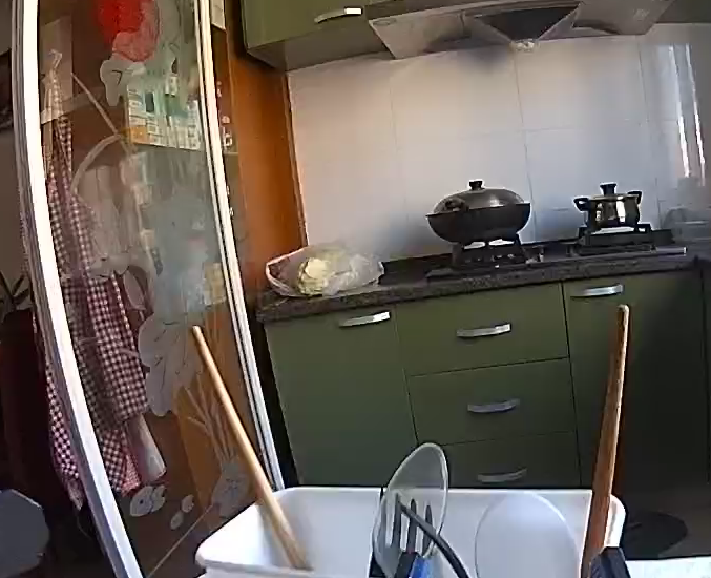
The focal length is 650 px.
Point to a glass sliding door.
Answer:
(130, 270)

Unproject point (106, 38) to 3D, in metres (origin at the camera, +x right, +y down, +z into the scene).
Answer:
(-0.576, -0.573, 1.307)

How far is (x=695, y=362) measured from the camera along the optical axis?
1.634 m

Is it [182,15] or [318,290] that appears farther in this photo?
[318,290]

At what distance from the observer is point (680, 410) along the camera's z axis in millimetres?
1665

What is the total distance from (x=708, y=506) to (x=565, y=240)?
1.029m

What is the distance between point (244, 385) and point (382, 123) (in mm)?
1081

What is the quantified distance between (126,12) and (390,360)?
118.7cm

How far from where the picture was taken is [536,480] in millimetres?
1796

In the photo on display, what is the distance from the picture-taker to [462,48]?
2213 millimetres

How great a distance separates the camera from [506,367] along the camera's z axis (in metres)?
1.763

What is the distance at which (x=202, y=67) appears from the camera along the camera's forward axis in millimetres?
1758

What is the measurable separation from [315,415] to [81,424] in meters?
0.940

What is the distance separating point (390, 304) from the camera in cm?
181.5

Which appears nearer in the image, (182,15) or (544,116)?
(182,15)

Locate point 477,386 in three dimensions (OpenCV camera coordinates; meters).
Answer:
(0.343, 0.273, 1.791)

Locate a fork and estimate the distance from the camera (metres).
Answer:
(416, 528), 0.212 metres

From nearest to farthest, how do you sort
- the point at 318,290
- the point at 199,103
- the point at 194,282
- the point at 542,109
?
the point at 194,282 < the point at 199,103 < the point at 318,290 < the point at 542,109

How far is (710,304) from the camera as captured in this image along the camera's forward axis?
1.538 metres
